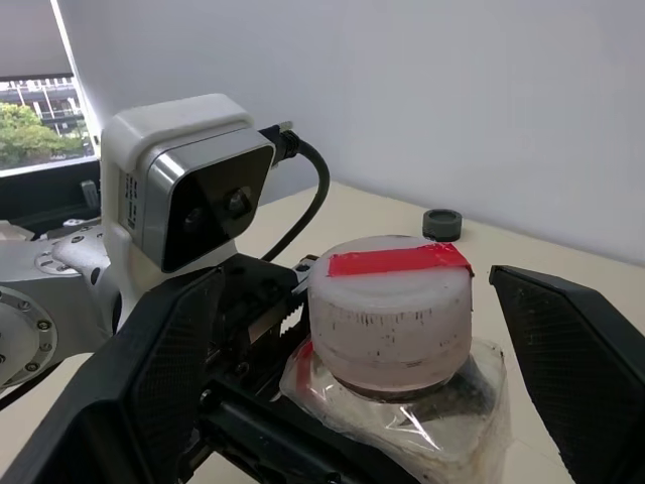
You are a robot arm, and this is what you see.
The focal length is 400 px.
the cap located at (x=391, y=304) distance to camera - 3 inches
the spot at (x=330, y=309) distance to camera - 3 inches
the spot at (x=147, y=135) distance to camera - 4 inches
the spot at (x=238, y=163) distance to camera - 4 inches
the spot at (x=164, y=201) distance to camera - 4 inches
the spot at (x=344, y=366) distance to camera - 4 inches
